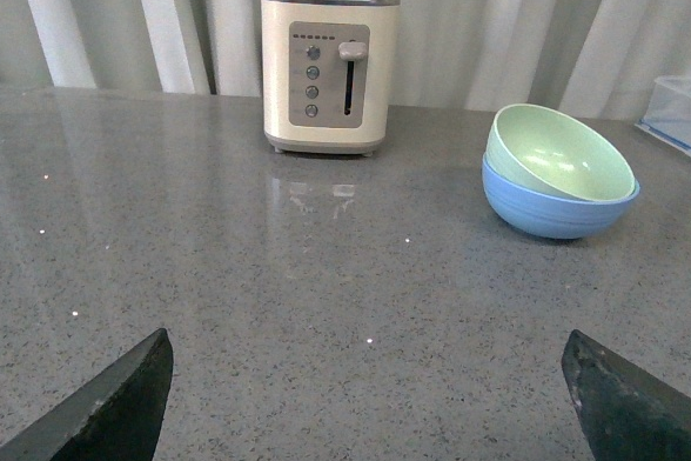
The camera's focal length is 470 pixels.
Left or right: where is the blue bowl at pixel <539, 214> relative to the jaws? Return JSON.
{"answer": "right"}
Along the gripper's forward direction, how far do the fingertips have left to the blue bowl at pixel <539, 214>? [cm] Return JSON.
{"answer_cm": 27.5}
